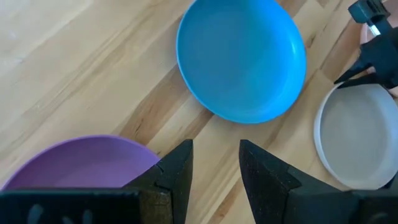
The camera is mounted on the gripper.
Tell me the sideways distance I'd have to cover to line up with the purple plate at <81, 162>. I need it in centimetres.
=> left 15.1 cm
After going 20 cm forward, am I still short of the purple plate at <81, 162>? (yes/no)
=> no
